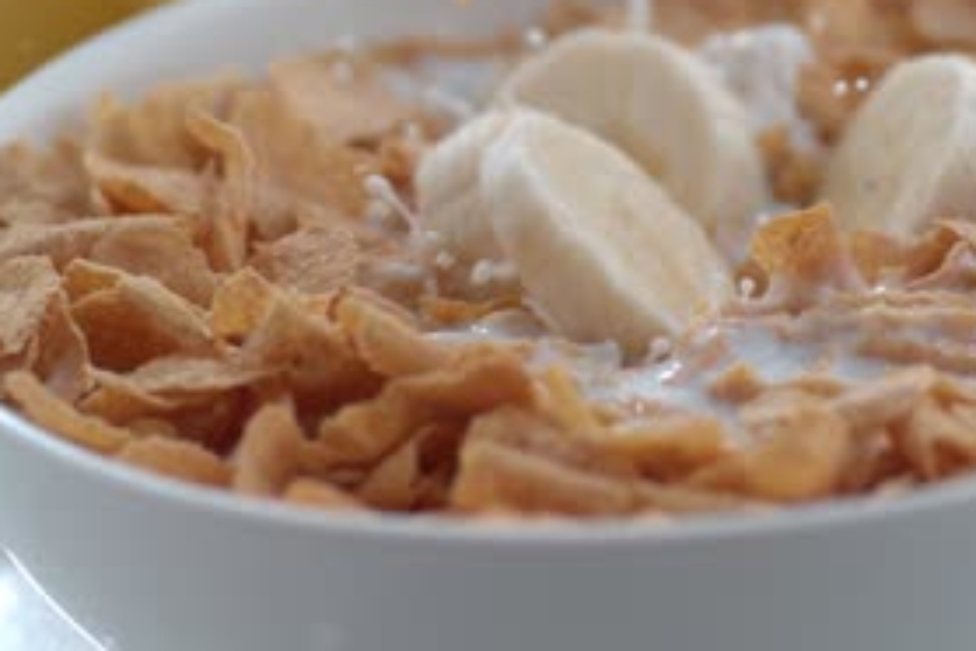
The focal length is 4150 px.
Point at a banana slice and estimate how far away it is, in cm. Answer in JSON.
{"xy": [571, 225], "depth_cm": 46.6}
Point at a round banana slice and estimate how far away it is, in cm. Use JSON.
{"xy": [652, 117], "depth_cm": 51.1}
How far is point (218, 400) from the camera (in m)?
0.44
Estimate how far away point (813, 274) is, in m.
0.45
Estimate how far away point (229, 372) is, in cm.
43.7
